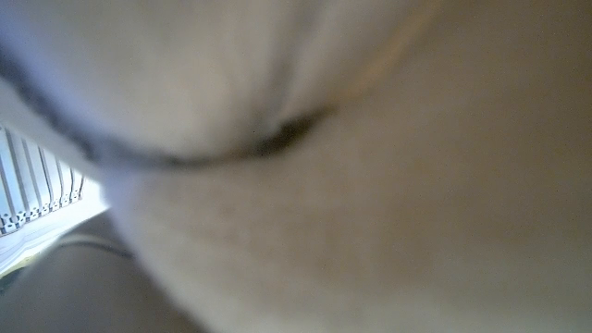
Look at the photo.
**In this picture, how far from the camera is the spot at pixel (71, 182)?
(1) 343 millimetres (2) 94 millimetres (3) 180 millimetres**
1

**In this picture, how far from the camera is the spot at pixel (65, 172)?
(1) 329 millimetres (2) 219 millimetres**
1

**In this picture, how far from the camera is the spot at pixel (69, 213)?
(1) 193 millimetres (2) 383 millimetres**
2

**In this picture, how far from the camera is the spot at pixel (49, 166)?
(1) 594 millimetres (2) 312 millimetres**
2

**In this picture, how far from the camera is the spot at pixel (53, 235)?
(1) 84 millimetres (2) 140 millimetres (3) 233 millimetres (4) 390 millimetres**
4

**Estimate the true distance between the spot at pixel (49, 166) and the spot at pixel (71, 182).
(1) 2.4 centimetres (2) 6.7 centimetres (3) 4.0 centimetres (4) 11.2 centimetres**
3

